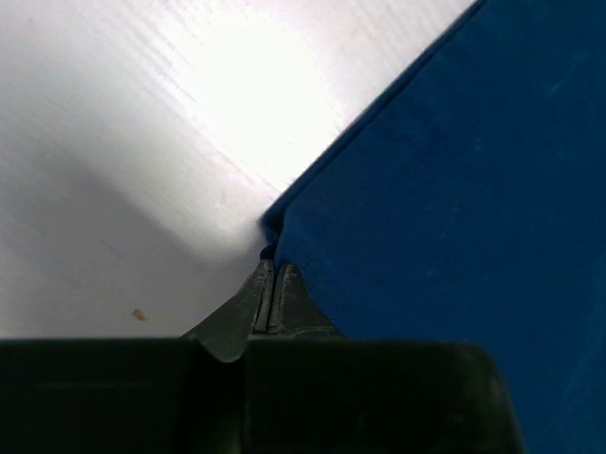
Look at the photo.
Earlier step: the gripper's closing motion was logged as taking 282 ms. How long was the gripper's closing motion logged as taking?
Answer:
282 ms
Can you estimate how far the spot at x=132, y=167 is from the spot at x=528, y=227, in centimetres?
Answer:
18.2
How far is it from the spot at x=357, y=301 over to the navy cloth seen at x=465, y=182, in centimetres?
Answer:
7.2
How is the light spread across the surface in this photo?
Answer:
It is uneven, with a bright glare near the top and a soft shadow toward the lower left.
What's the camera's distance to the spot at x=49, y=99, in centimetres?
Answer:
12.9
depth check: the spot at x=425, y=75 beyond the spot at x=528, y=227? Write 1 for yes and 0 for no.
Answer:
0
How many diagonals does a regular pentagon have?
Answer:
Five
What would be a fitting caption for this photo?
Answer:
A black robot gripper meets the corner of a dark blue cloth on a pale surface.
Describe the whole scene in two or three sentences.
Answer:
A dark blue piece of fabric covers the right side of the view, lying on a pale, smooth surface. Black gripper fingers reach in from the bottom and meet the fabric at its corner. A small brown mark or speck sits on the pale surface at the lower left.
